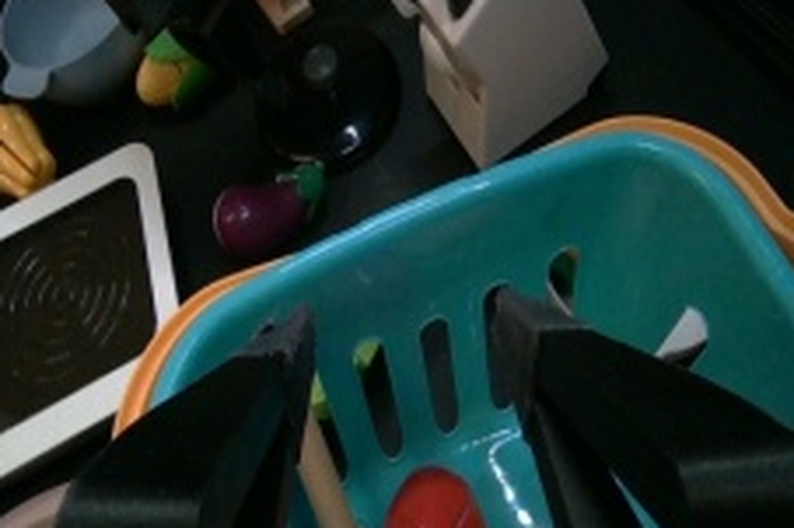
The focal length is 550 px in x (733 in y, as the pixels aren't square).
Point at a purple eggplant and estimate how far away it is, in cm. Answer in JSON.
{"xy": [253, 222], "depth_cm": 32.9}
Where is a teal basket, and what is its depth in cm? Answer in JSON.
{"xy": [645, 229], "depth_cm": 22.4}
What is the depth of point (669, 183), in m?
0.209
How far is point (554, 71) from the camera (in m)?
0.327
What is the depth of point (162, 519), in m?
0.071
